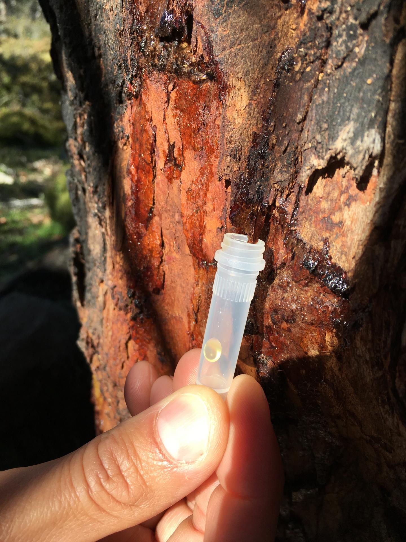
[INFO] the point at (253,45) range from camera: 12 centimetres.
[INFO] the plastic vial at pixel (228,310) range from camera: 13 centimetres.
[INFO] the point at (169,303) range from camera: 17 centimetres.
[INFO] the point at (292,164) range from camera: 12 centimetres.
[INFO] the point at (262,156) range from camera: 13 centimetres.
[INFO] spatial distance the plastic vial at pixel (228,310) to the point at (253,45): 7 centimetres.
